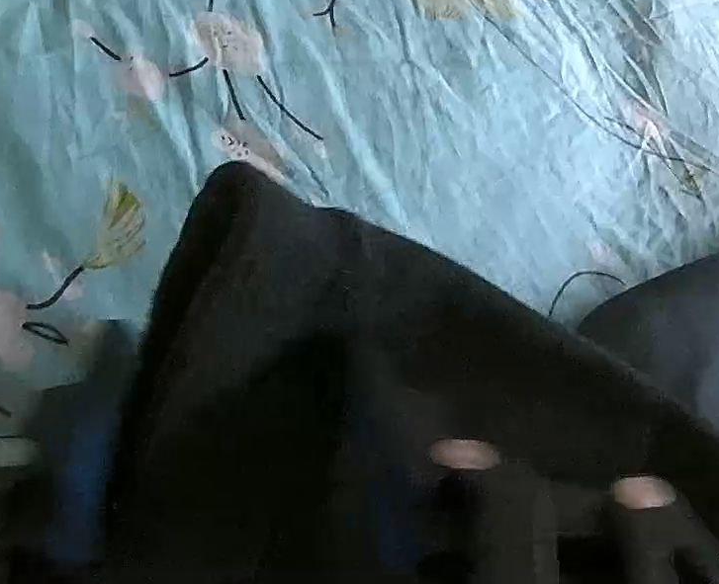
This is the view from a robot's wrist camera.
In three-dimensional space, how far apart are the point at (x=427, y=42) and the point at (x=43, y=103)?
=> About 16.4 cm.
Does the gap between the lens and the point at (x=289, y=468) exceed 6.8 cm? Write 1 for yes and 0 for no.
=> 1
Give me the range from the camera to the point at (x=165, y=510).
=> About 11.7 cm.
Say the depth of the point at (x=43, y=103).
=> About 16.1 cm.
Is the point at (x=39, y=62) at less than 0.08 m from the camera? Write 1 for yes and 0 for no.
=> 0
